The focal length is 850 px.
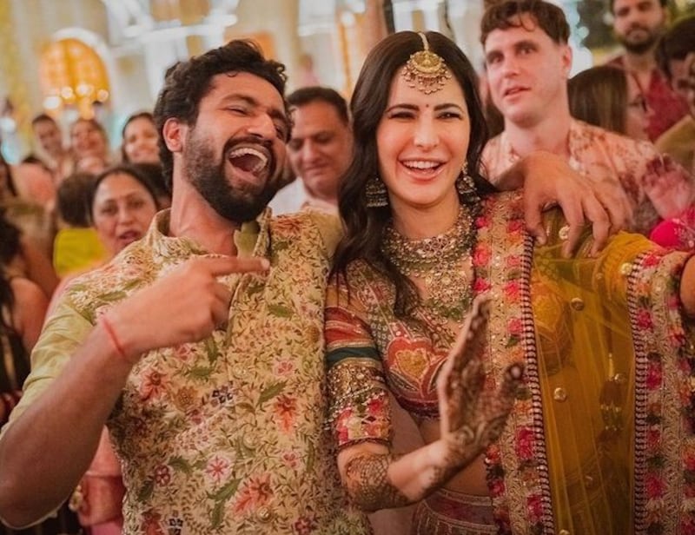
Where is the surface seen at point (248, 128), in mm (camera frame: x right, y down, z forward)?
(-186, -259, 1582)

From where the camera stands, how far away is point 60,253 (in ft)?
8.32

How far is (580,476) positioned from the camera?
4.80ft

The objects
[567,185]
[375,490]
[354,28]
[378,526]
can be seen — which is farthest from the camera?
[354,28]

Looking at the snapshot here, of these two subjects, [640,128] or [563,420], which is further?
[640,128]

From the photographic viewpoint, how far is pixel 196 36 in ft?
8.20

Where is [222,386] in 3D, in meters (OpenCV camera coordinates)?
(-0.22, 0.21, 1.50)

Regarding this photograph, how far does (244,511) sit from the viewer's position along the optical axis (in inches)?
57.2

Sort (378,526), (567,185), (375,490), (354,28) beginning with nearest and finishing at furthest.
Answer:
(375,490) → (567,185) → (378,526) → (354,28)

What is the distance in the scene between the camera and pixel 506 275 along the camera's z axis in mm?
1517

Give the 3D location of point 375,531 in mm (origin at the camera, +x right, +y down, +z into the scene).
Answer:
(63, 586, 1874)

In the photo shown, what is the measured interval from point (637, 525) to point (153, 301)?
904 millimetres

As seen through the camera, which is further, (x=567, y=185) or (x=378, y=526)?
(x=378, y=526)

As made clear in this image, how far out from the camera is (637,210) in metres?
2.12

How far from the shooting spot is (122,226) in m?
2.39

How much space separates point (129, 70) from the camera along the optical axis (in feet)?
8.40

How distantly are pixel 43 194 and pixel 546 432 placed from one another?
1770 millimetres

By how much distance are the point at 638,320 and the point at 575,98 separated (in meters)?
0.91

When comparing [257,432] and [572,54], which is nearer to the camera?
[257,432]

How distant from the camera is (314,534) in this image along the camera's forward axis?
1.51 meters

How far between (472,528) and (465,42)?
124cm

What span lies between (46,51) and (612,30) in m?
1.64

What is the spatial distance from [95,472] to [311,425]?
3.18 ft
